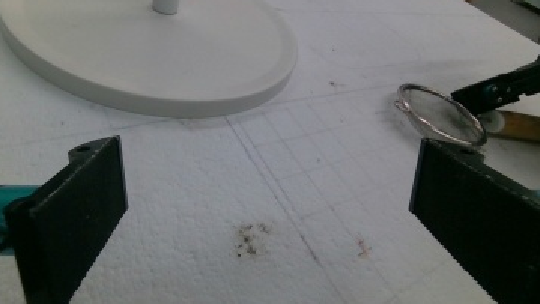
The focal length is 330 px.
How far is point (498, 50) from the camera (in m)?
0.44
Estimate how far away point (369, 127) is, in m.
0.23
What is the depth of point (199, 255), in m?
0.13
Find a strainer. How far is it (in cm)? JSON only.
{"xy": [439, 115], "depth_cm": 26.5}
